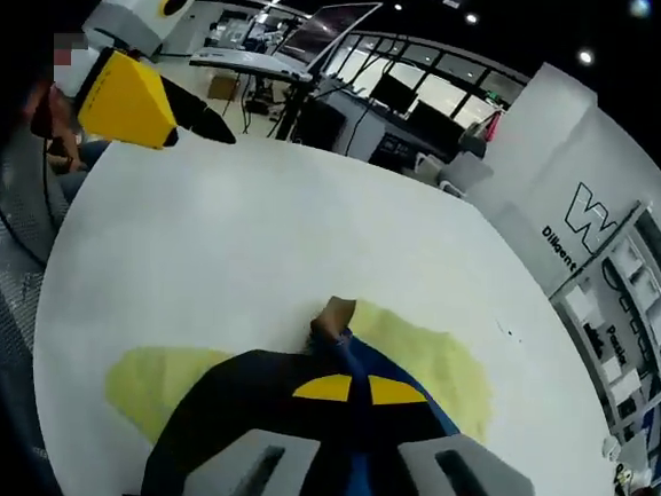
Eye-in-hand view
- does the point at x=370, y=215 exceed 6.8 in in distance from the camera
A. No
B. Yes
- B
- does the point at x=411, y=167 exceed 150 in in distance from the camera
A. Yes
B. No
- B
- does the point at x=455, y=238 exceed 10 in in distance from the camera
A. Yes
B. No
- A
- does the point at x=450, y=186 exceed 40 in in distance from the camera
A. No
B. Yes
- B
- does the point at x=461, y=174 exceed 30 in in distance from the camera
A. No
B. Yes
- B
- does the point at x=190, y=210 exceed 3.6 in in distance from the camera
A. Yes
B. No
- A
